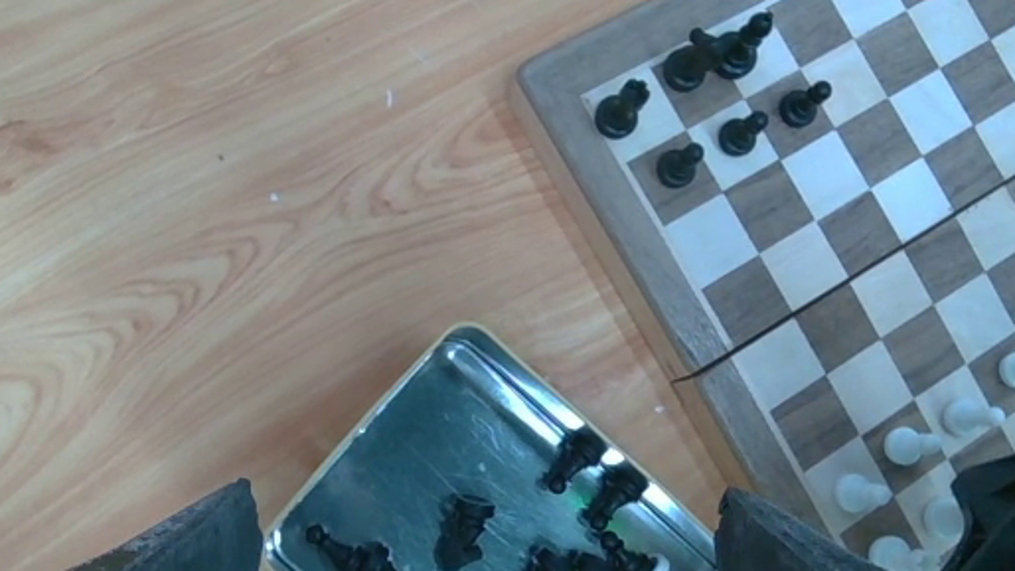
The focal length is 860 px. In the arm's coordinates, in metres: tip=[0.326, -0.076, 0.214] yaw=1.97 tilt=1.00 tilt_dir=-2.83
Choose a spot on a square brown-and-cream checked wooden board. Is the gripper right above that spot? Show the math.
Square brown-and-cream checked wooden board: pixel (1000, 200)
Where the gripper would land: (419, 501)
Error right in the picture ~ 0.254 m
Error up in the picture ~ 0.136 m
Picture right, in the arm's axes = (cos(yaw), sin(yaw)) = (cos(1.97), sin(1.97)) = (-0.389, 0.921)
Picture up, in the arm's axes = (-sin(yaw), cos(yaw)) = (-0.921, -0.389)
Move = error right * picture right + error up * picture up = 0.254 * (-0.389, 0.921) + 0.136 * (-0.921, -0.389) = (-0.224, 0.181) m
Goal = tip + move = (0.326, -0.076) + (-0.224, 0.181) = (0.102, 0.105) m
Distance to move = sqrt((-0.224)**2 + 0.181**2) = 0.288 m
Lined up (within 0.02 m)? 0.288 >= 0.02, so no
